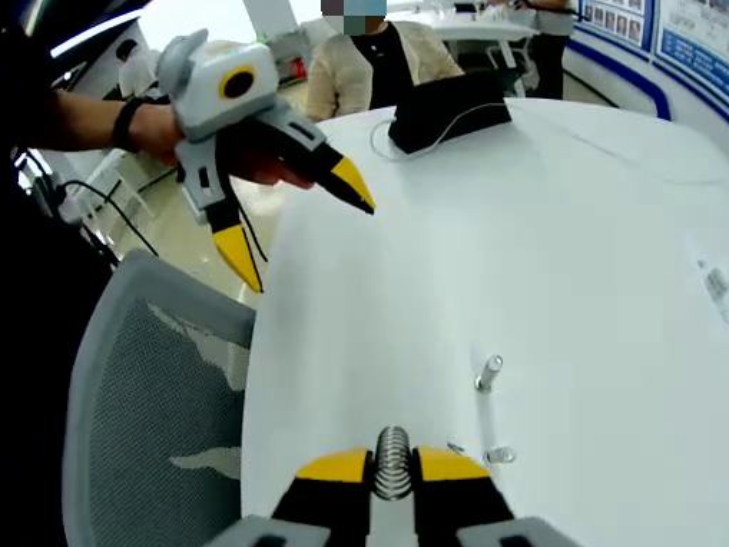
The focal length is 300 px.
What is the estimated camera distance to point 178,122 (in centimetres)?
17.5

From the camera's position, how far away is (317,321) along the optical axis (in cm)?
30.2

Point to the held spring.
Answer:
[388, 463]

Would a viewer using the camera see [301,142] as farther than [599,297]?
No

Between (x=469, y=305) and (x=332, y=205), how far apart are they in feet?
0.764

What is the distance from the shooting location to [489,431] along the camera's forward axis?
0.659 ft

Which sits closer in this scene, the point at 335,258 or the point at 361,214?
the point at 335,258

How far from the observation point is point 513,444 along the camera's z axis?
0.188m

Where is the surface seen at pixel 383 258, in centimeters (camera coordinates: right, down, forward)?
(2.0, -1.7, 33.0)

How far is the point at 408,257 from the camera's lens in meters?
0.322

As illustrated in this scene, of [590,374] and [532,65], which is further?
[532,65]

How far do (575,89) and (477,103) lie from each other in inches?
116.53

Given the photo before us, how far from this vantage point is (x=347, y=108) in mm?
854

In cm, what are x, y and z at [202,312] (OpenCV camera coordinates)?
(-17.5, 3.8, 29.0)

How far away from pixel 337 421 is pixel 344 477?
0.175 meters

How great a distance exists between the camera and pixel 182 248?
1.885 metres

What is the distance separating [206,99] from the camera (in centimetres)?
15.3

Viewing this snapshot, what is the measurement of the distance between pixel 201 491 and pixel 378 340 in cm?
26.6
